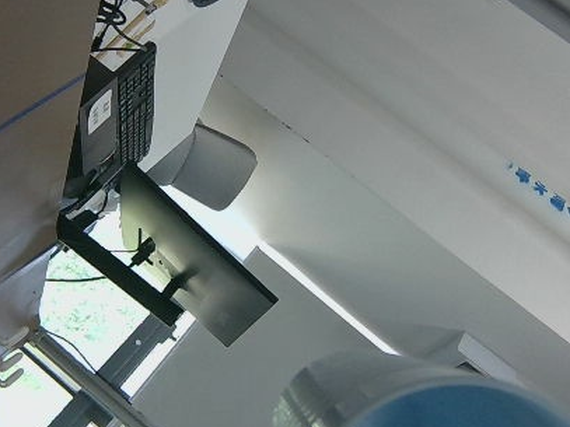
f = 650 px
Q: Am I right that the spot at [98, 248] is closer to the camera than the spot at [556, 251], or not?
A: Yes.
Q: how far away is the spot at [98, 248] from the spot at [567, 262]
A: Approx. 6.2 feet.
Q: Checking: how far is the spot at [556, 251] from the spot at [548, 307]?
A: Approx. 0.8 feet.
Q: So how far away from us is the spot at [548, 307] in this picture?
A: Approx. 7.7 feet.
